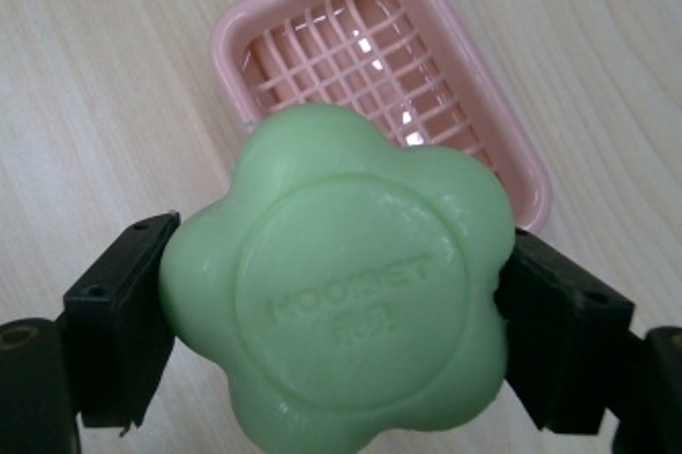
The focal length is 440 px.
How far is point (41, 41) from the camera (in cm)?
18.6
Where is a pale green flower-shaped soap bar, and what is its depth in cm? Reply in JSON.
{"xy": [328, 275], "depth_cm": 6.9}
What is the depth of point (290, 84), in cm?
17.1
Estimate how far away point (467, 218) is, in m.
0.072
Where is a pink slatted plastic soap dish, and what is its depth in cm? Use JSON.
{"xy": [347, 37], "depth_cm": 17.1}
